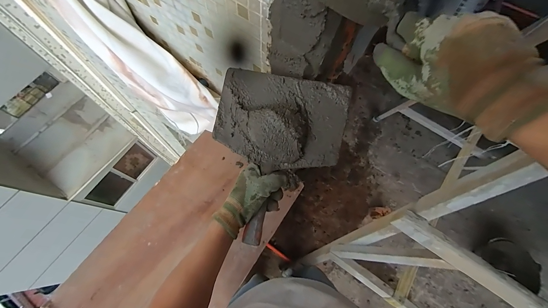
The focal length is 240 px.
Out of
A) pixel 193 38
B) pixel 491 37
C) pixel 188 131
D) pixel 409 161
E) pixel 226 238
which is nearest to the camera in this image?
pixel 491 37

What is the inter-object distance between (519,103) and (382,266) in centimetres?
139.3

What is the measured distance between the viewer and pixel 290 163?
0.454 m

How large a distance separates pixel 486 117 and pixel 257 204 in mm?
324

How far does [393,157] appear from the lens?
158.4cm

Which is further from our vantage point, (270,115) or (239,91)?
(239,91)

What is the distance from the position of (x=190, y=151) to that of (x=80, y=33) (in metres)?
0.492

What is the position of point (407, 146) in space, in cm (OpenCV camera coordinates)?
(88.6, -4.6, 159.7)

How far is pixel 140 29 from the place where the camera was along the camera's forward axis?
2.314 ft

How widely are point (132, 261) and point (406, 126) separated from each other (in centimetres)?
168.0

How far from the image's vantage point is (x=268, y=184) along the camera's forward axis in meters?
0.427

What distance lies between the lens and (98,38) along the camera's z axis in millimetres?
721

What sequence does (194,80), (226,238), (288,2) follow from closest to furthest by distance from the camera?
(288,2)
(226,238)
(194,80)

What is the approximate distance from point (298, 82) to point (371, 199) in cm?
121.7

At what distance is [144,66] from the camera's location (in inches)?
28.31

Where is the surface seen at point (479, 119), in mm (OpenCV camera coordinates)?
(178, -30, 209)

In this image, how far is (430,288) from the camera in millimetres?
1338

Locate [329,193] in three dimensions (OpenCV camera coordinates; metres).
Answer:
(0.335, 0.240, 1.459)

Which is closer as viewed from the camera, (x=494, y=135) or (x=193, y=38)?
(x=494, y=135)

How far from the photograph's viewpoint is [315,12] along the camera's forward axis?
34.4 cm

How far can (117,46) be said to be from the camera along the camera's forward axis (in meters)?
0.703

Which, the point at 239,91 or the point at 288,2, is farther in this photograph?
the point at 239,91

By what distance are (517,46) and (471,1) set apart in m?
1.906
